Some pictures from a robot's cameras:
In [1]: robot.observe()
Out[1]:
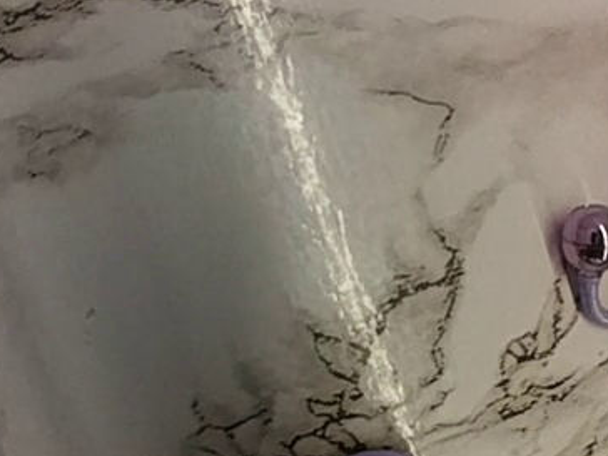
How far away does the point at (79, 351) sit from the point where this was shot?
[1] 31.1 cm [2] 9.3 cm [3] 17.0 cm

2

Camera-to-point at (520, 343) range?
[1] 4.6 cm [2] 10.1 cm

2

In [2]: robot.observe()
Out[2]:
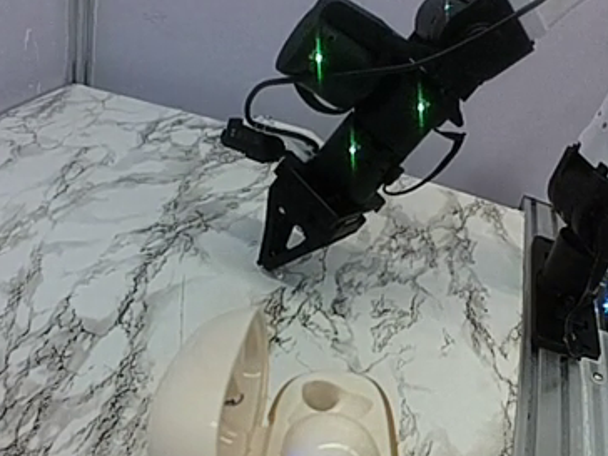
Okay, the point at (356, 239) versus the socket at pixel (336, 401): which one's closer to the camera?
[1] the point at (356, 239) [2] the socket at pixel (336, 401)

2

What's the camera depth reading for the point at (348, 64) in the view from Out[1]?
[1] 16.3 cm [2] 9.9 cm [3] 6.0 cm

2

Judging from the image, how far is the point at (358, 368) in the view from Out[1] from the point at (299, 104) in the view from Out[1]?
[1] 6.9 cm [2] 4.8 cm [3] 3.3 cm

2

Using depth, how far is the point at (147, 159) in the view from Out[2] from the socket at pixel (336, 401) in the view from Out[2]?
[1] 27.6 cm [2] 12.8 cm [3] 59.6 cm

3

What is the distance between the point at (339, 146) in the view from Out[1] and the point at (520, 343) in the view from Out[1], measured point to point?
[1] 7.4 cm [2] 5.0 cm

2

